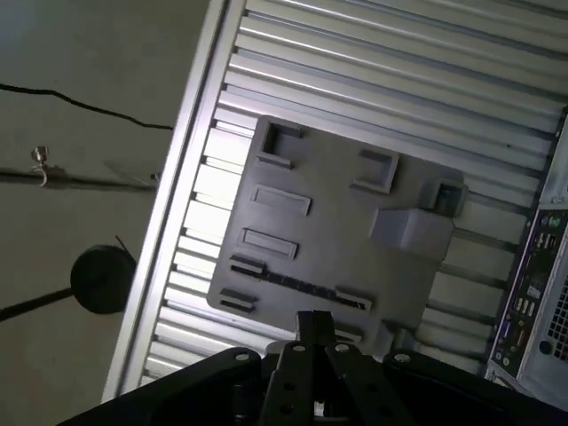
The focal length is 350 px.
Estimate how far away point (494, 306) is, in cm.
35.8
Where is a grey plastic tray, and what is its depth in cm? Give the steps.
Pixel: (340, 228)
Edges: (232, 209), (438, 268)
Size in the image = √((438 - 232)² + (268 - 209)²) = 214 px
Physical size ≈ 21.8 cm
Depth = focal length · physical size / size in the image = 350 · 21.8 / 214 = 35.7 cm
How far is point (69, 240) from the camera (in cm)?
121.4
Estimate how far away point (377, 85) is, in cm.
35.8
